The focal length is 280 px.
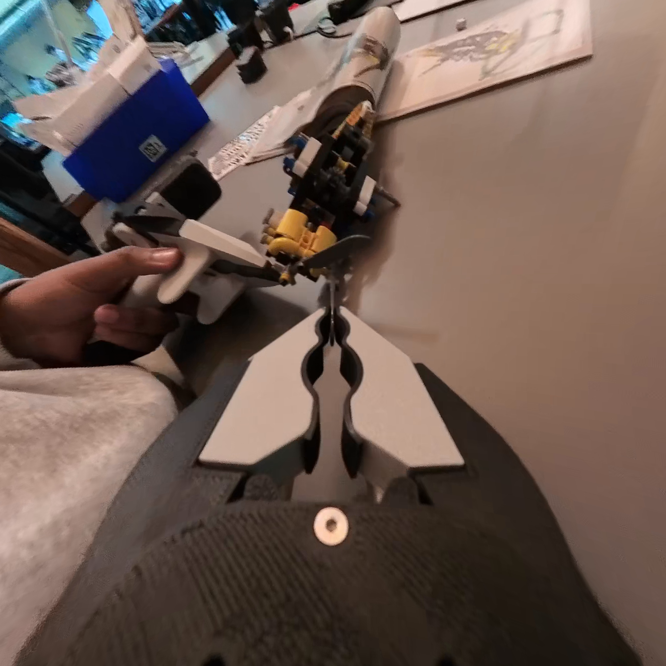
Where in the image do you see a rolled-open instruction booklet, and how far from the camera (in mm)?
(364,54), 285 mm

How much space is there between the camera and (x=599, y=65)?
0.653 ft

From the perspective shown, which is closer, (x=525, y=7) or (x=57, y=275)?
(x=57, y=275)

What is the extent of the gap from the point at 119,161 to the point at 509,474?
2.468 feet

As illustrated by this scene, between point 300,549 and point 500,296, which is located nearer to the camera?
point 300,549

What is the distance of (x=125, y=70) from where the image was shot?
0.476m

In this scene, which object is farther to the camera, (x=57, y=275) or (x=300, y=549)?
(x=57, y=275)

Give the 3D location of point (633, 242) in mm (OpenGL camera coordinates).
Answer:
(149, 45, -139)

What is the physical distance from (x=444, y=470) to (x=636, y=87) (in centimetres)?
27.6

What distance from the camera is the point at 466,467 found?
0.209 feet

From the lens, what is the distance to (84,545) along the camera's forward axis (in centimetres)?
12.6

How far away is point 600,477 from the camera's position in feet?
0.351

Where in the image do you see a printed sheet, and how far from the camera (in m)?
(486, 72), 0.250 m

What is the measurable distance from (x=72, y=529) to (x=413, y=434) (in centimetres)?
16.3

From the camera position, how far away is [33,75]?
13.209 ft

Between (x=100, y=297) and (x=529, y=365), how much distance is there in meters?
0.281

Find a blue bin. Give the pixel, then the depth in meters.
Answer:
(133,144), 0.539 meters

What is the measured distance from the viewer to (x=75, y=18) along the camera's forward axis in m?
4.165

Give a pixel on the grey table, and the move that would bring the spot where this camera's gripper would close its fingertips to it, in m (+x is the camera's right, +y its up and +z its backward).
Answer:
(540,252), offset (0.116, 0.031, -0.004)

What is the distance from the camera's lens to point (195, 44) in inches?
41.39

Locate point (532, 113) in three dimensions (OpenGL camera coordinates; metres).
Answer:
(0.147, 0.162, -0.206)
